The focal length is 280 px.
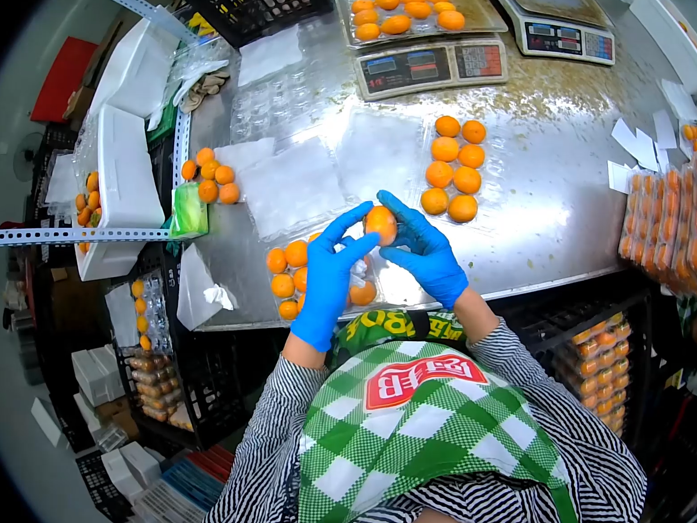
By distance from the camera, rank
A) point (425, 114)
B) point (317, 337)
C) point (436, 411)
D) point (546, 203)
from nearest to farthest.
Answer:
1. point (436, 411)
2. point (317, 337)
3. point (546, 203)
4. point (425, 114)

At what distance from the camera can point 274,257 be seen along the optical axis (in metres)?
0.554

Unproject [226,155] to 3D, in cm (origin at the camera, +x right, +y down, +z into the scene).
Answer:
(-32.1, -27.1, 63.0)

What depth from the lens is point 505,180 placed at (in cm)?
46.6

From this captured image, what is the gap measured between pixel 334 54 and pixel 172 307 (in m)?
0.781

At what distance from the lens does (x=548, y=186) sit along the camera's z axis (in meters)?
0.442

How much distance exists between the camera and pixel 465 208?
45.1cm

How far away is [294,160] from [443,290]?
0.389 m

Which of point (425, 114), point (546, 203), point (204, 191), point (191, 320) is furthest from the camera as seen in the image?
point (191, 320)

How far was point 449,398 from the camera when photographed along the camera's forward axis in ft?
0.575

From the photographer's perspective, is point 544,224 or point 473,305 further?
point 544,224

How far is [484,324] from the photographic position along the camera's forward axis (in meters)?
0.316

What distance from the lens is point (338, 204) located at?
0.533 meters

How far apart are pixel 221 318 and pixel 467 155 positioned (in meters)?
0.667

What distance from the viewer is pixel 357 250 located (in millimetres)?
316

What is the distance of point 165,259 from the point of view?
638mm

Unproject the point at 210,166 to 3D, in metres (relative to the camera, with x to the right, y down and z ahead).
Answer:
(-0.346, -0.234, 0.597)

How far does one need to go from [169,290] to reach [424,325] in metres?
0.643

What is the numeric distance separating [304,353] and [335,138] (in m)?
0.446

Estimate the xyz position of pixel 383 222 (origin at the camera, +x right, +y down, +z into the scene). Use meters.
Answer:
(0.042, -0.046, 0.324)

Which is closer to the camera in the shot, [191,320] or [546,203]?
[546,203]

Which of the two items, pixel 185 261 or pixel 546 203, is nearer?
pixel 546 203

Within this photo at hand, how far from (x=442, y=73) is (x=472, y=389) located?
581mm
